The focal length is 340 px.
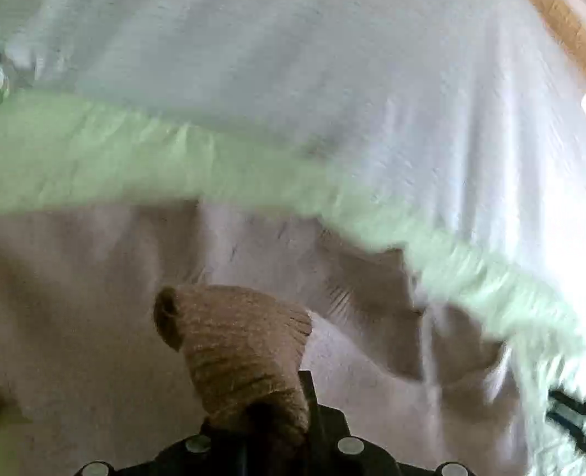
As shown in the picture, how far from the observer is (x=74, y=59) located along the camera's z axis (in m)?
0.245

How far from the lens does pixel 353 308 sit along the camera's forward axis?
267 mm

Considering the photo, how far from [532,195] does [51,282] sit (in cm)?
48.0

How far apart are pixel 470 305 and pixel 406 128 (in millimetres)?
212

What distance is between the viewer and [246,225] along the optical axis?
0.904ft

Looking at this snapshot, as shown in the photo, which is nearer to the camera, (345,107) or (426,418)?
(426,418)

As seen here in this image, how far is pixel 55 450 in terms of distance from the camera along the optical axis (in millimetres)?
115

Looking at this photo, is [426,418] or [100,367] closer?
[100,367]

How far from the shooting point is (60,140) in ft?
0.769

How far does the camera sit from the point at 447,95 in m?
0.276

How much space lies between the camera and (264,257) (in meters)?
0.259

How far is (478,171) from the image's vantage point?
326 millimetres

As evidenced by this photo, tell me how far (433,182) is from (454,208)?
0.047 meters

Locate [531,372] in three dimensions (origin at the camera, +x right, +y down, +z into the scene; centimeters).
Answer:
(30.8, 15.7, 32.9)

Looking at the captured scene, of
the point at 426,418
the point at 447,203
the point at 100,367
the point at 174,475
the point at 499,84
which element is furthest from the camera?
the point at 447,203

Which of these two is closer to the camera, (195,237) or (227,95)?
(195,237)

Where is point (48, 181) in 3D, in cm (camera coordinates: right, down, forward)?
(-18.7, -5.1, 21.2)

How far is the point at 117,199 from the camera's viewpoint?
0.237 m

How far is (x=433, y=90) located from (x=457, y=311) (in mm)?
228

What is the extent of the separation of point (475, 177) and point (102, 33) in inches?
15.63

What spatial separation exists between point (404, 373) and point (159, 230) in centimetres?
21.3

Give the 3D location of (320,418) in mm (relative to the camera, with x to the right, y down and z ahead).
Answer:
(8, 47, 80)

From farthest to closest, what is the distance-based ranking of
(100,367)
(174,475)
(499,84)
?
(499,84) → (100,367) → (174,475)
